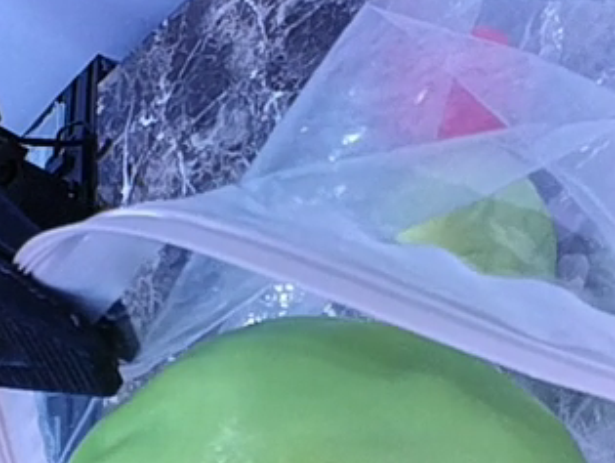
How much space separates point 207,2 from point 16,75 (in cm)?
26.5

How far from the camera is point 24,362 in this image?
0.335 ft

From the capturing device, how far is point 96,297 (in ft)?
0.317

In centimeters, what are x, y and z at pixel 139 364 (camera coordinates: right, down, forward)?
(-2.7, 2.1, 10.3)

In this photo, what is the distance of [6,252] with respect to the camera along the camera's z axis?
9.7cm

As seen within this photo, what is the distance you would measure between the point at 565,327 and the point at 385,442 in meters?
0.028

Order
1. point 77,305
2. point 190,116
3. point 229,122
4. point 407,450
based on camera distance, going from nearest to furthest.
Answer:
1. point 407,450
2. point 77,305
3. point 229,122
4. point 190,116

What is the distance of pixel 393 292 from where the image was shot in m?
0.077

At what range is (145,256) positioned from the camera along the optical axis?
0.096 metres

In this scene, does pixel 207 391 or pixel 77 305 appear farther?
pixel 77 305

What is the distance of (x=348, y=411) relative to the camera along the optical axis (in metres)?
0.069

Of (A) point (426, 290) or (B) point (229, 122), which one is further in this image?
(B) point (229, 122)

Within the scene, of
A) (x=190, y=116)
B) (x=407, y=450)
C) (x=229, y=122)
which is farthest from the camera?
(x=190, y=116)

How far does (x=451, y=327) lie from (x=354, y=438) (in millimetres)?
18

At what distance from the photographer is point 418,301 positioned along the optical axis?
0.076 metres

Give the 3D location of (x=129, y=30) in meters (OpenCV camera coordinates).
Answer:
(-0.193, -0.220, 0.691)

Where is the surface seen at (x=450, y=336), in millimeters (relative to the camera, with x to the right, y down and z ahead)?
(16, 12, 75)

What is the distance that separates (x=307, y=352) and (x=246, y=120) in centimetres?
41.6

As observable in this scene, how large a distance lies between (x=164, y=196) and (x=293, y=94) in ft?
0.424

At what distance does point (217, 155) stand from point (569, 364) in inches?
16.79

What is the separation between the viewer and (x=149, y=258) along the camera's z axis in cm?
9.6

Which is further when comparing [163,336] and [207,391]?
[163,336]

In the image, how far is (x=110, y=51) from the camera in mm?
708
